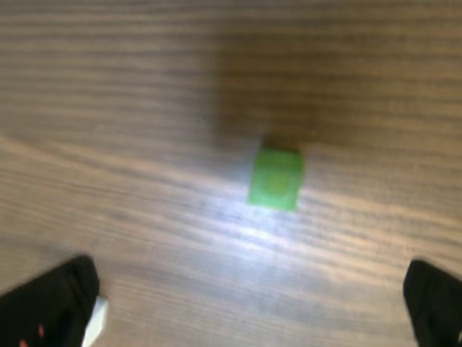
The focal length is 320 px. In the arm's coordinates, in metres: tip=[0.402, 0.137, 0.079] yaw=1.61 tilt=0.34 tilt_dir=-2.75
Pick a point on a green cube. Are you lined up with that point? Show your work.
Green cube: pixel (276, 178)
Spot straight below the gripper: (266, 212)
Error right in the image ≈ 0.005 m
Error up in the image ≈ 0.018 m
Image right, in the arm's axes = (cos(yaw), sin(yaw)) = (cos(1.61), sin(1.61)) = (-0.039, 0.999)
Image up, in the arm's axes = (-sin(yaw), cos(yaw)) = (-0.999, -0.039)
Move = error right * image right + error up * image up = 0.005 * (-0.039, 0.999) + 0.018 * (-0.999, -0.039) = (-0.018, 0.004) m
Goal = tip + move = (0.402, 0.137) + (-0.018, 0.004) = (0.384, 0.141) m
Distance to move = sqrt((-0.018)^2 + 0.004^2) = 0.018 m
Lined up (within 0.02 m)? 0.018 < 0.02, so yes
